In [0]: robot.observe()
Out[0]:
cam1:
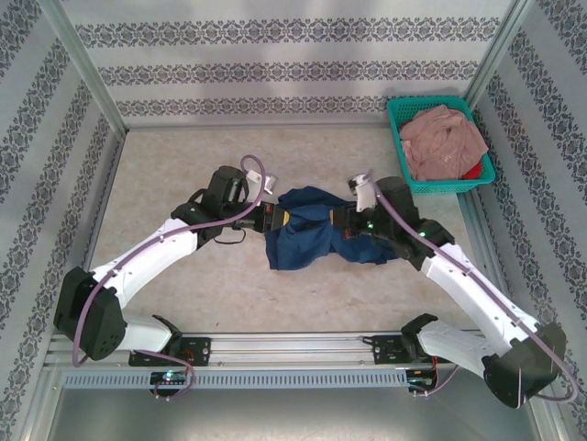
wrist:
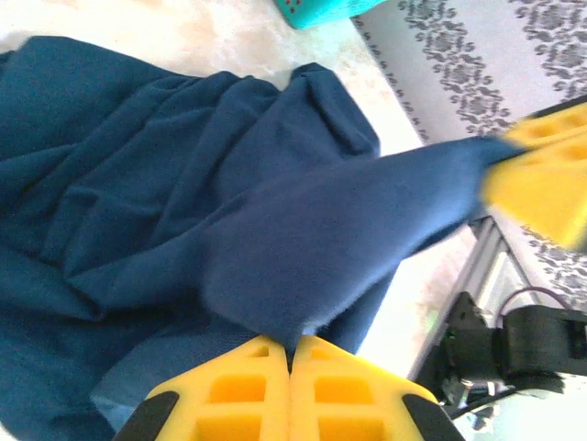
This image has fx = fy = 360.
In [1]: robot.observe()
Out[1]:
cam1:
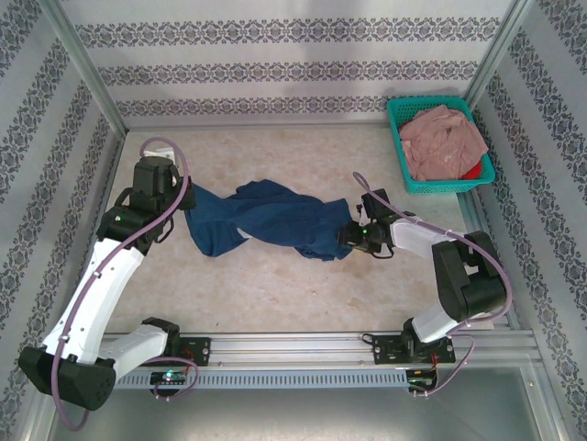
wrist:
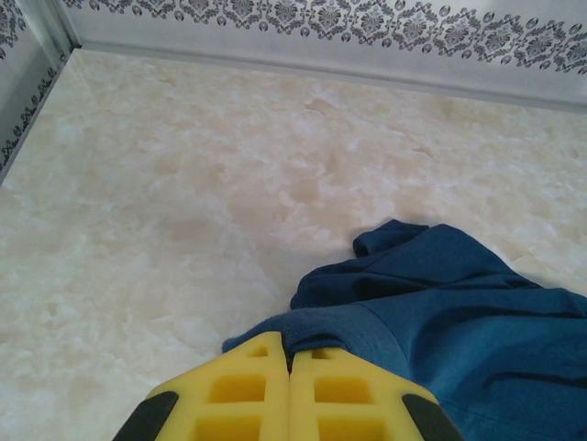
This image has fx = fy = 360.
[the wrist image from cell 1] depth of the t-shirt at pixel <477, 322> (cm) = 33.1
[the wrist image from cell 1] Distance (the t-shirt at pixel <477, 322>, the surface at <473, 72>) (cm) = 40.1
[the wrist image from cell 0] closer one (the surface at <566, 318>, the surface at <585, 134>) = surface at <585, 134>
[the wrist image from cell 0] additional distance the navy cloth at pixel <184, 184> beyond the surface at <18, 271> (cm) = 6.8
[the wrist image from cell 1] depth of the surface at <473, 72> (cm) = 54.6
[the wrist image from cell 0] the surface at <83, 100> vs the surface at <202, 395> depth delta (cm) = 17.9
